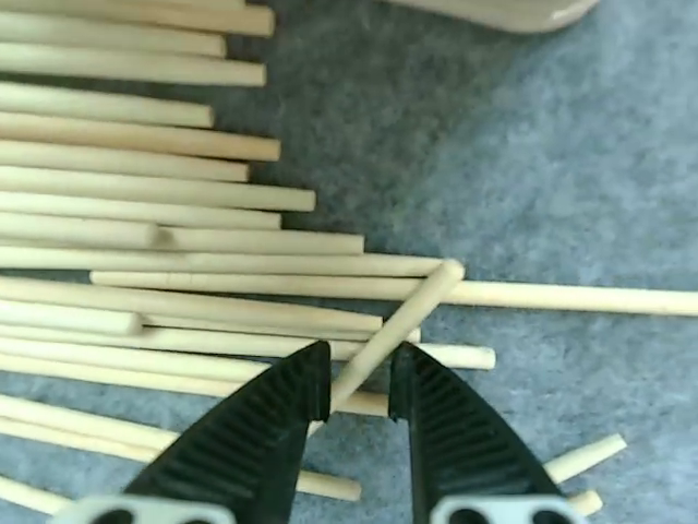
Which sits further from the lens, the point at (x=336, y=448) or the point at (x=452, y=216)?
The point at (x=336, y=448), by depth.
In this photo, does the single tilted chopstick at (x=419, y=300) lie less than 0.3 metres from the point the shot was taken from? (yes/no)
yes
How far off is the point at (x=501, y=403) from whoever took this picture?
Somewhere near 0.130 metres.
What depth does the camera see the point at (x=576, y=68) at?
The camera is 0.101 metres from the point at (x=576, y=68).
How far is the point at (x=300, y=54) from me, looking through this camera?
Depth: 0.103 metres.
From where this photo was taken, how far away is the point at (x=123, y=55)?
About 0.101 metres from the camera.
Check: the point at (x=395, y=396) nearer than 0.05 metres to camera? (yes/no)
no
